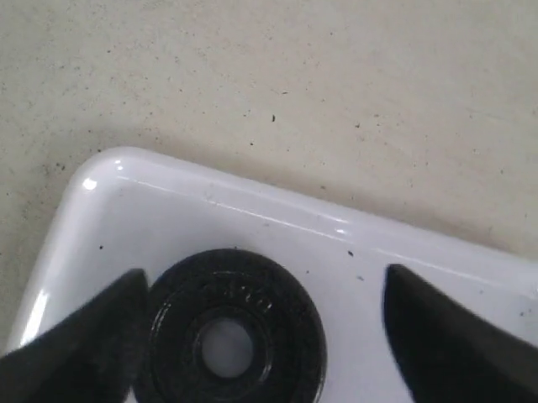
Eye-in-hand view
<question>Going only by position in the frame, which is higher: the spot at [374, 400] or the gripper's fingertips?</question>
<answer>the gripper's fingertips</answer>
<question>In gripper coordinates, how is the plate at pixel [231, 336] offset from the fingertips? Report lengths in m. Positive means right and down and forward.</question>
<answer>-0.018, +0.067, +0.064</answer>
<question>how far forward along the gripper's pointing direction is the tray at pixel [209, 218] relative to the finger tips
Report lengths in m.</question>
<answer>0.098</answer>
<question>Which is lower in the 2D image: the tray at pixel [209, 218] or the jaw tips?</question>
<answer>the jaw tips</answer>
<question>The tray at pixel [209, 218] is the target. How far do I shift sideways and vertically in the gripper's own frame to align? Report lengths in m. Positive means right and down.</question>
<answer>-0.031, +0.020</answer>
